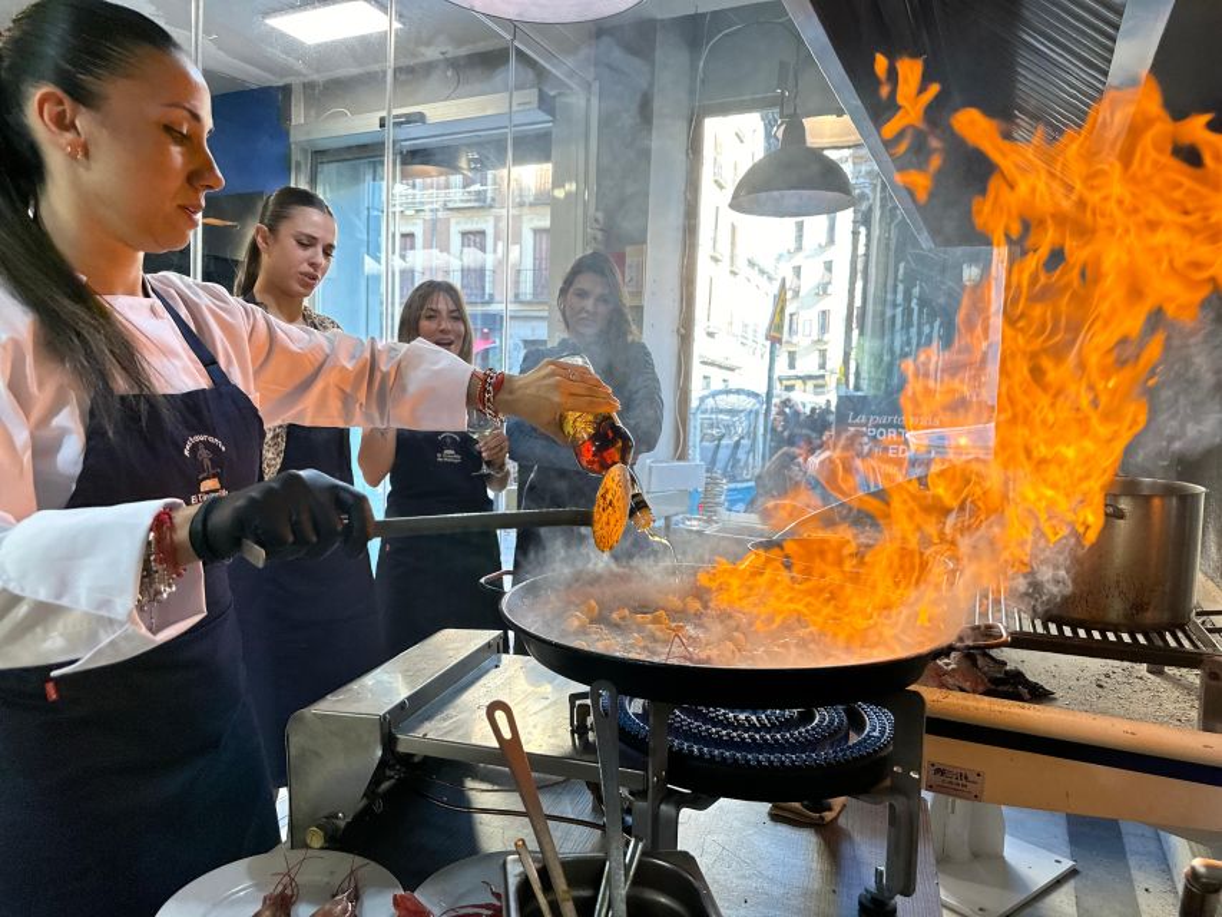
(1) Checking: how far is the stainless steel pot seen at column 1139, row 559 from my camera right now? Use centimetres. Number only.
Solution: 150.8
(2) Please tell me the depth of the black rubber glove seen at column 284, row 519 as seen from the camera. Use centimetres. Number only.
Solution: 87.5
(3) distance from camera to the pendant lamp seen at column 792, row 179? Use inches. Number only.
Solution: 118.4
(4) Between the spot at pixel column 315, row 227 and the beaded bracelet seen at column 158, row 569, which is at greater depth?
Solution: spot at pixel column 315, row 227
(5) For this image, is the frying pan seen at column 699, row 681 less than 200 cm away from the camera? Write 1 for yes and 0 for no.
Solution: 1
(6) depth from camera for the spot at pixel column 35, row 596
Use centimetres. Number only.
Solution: 86.0
